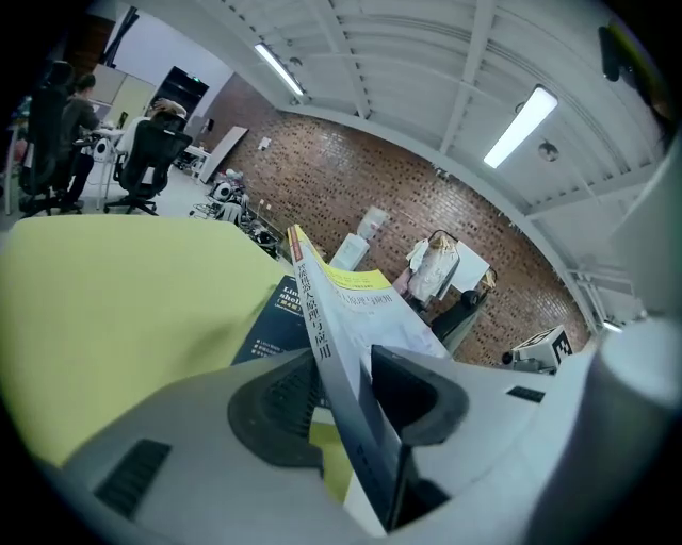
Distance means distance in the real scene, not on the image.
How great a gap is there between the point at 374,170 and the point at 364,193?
0.413 meters

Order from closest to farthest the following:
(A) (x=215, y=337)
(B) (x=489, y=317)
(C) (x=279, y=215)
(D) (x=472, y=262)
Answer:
(A) (x=215, y=337) < (D) (x=472, y=262) < (B) (x=489, y=317) < (C) (x=279, y=215)

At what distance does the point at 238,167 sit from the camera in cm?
301.8

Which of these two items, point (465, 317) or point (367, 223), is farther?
point (367, 223)

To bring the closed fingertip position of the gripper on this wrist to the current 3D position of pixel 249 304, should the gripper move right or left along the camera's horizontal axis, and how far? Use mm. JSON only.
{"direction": "left", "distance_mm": 171}

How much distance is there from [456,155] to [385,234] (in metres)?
1.778

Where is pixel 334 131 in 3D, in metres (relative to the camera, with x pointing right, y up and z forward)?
(-0.185, 2.569, 2.428)

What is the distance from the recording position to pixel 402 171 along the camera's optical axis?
7.215 ft

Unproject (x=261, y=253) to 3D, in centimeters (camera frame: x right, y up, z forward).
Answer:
(-23.3, 4.7, 42.6)

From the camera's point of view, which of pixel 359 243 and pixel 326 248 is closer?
pixel 359 243

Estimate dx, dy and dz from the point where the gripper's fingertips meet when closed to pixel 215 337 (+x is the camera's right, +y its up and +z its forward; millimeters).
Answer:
(-173, -34, 57)

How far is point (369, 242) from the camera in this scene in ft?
7.872

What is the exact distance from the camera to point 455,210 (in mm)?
2038

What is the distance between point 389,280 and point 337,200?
152.0 cm

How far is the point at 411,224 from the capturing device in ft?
7.311

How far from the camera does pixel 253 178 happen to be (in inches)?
114.98

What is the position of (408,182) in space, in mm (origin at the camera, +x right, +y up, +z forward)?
(983, 1344, 2189)

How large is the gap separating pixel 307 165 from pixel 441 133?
91.02 inches

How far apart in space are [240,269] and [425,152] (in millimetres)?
2965

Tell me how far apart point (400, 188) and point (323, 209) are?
1261 millimetres

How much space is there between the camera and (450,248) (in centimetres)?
168.2

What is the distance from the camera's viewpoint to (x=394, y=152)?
2198 millimetres

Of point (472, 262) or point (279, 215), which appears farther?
point (279, 215)

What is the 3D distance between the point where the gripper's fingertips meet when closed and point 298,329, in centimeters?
14.1

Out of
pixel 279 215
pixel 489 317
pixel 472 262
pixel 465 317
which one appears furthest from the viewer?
pixel 279 215

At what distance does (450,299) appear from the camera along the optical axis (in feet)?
6.904

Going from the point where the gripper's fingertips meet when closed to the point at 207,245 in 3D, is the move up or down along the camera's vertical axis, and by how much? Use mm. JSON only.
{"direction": "up", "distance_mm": 110}
